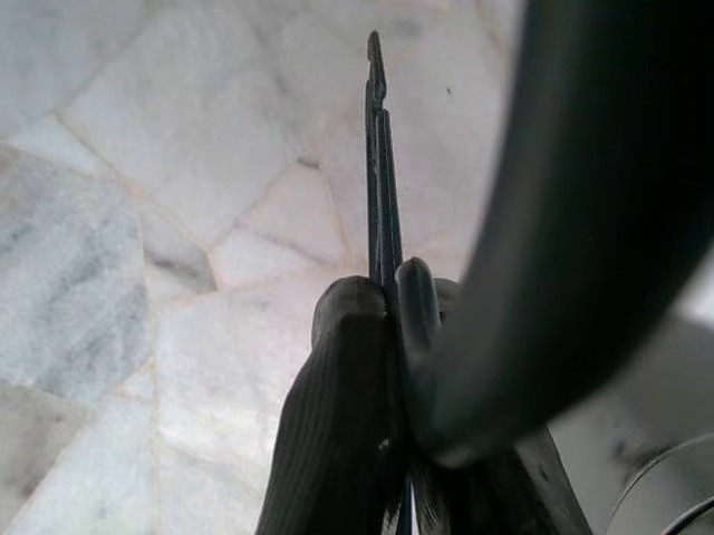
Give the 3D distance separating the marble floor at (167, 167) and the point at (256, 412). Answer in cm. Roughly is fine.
38
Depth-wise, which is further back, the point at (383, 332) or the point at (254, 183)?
point at (254, 183)
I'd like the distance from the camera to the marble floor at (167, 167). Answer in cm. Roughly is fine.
67
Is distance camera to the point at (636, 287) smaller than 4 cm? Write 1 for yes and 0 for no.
0
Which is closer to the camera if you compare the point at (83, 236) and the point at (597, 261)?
point at (597, 261)
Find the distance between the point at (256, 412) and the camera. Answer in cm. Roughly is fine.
66
